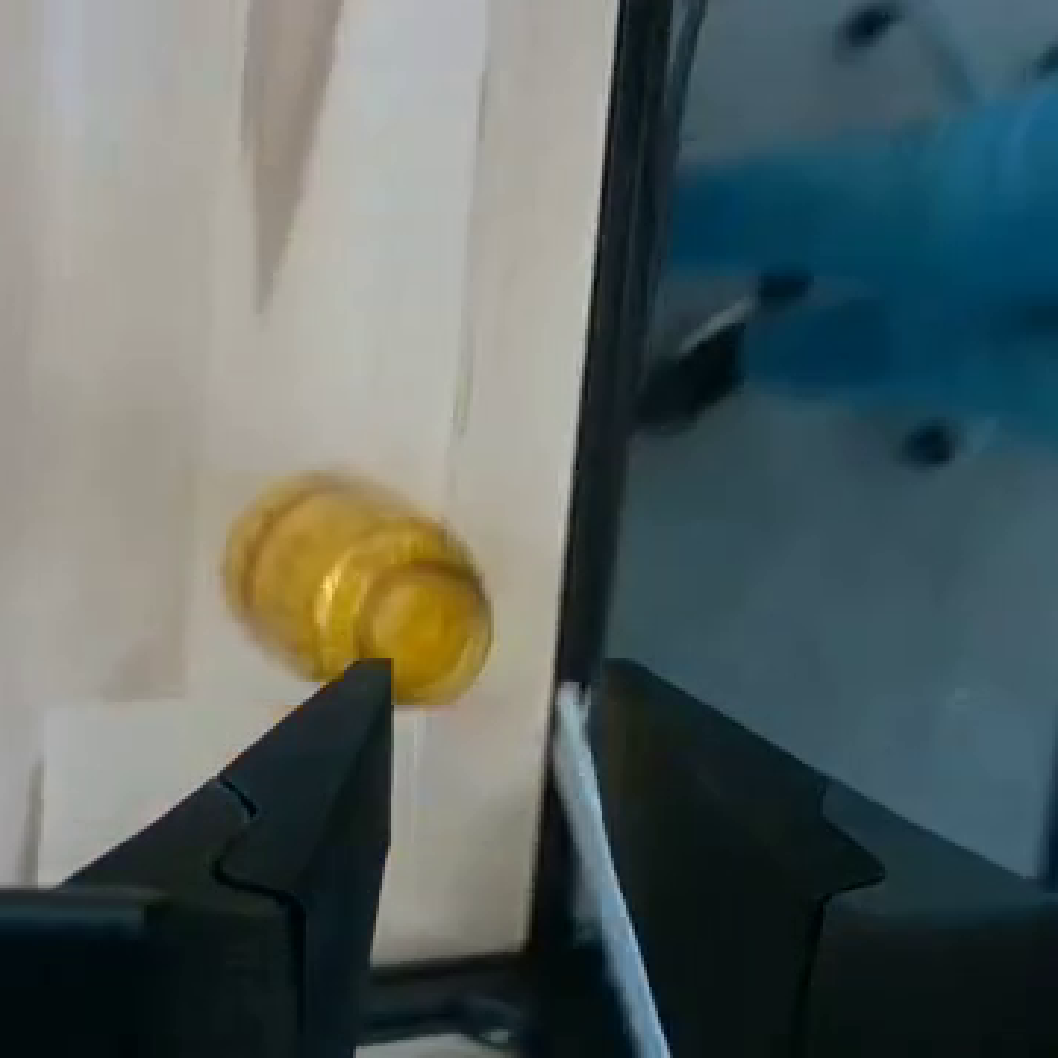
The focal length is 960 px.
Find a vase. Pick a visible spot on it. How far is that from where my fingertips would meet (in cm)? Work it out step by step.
Where the fingertips would meet: pixel (508, 704), depth ≈ 11.0 cm
Vase: pixel (354, 589), depth ≈ 24.6 cm
Ahead = object depth − fingertip depth = 24.6 − 11.0 = 13.6 cm
Right of the fingertips ≈ -2.7 cm
Down from the fingertips ≈ -0.6 cm
Straight-line distance = √(ahead² + right² + down²) = √(13.6² + (-2.7)² + (-0.6)²) = 13.9 cm
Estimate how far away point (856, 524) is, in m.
1.496
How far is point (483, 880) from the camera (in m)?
0.374
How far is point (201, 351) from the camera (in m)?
0.312
